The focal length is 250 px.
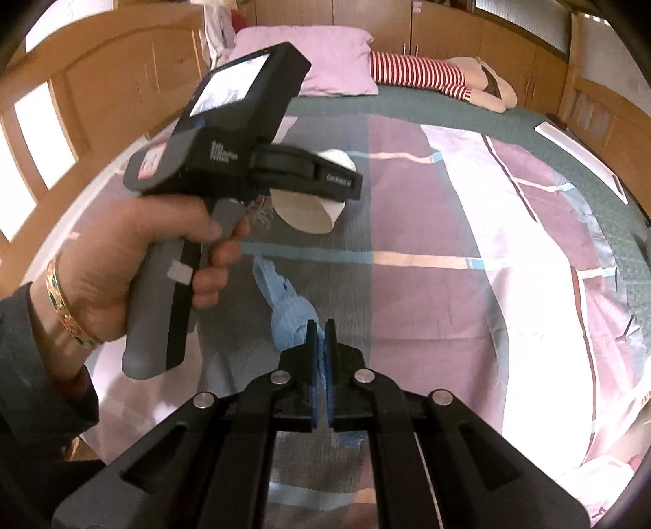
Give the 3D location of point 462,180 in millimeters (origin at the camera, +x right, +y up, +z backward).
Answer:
(206, 123, -316)

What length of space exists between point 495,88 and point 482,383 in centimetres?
108.4

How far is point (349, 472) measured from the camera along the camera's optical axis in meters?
0.122

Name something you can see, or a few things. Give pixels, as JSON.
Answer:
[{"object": "crumpled blue plastic wrapper", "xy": [285, 300]}, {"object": "cup", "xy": [314, 211]}]

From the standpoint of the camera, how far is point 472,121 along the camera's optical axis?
528 millimetres

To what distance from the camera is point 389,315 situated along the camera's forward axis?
0.647 ft

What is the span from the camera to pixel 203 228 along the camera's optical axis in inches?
4.42

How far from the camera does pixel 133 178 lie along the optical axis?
0.099 metres

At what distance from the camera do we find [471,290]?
206 millimetres

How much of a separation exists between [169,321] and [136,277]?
0.094ft

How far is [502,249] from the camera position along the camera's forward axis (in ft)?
0.767

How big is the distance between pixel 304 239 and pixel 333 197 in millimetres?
106

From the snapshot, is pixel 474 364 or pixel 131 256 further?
pixel 474 364

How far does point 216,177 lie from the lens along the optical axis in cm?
9.2

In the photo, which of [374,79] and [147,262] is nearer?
[147,262]

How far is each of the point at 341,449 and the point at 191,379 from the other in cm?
12.5

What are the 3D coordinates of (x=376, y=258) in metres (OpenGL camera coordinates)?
(0.052, 0.006, -0.235)

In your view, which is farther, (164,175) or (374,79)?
(374,79)
